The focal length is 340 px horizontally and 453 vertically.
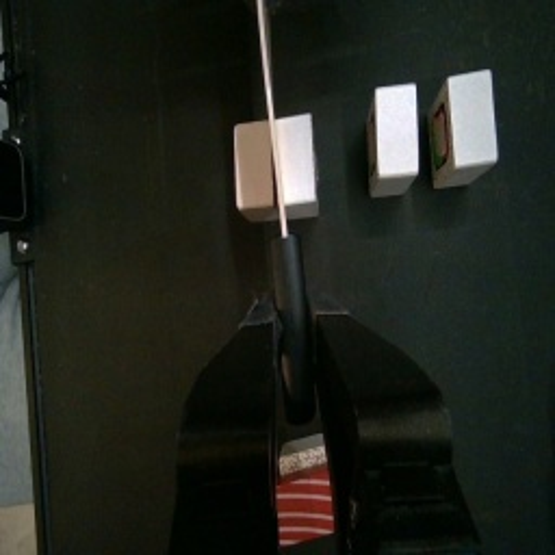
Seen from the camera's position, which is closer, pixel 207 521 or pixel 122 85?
pixel 207 521

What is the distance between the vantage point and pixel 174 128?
0.252 m

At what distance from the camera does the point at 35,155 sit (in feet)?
0.874

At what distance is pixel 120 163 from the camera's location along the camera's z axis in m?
0.254

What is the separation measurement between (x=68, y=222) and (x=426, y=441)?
27.2 cm

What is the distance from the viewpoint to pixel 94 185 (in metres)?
0.255

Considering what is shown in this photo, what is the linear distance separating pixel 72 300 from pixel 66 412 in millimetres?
62

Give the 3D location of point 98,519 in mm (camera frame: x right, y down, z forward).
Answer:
(-130, 131, 242)

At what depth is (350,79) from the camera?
234 millimetres

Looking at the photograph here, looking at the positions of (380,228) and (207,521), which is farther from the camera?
(380,228)

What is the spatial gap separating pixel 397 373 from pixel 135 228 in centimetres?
21.9

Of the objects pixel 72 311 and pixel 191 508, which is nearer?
pixel 191 508

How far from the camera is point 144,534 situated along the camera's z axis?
0.237 meters

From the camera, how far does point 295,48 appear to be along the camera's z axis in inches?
9.44

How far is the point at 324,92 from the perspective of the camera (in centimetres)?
23.6

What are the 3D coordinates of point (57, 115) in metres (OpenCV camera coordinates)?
(-0.174, -0.094, 0.264)

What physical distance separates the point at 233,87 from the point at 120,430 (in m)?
0.204

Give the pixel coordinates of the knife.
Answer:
[269, 109]
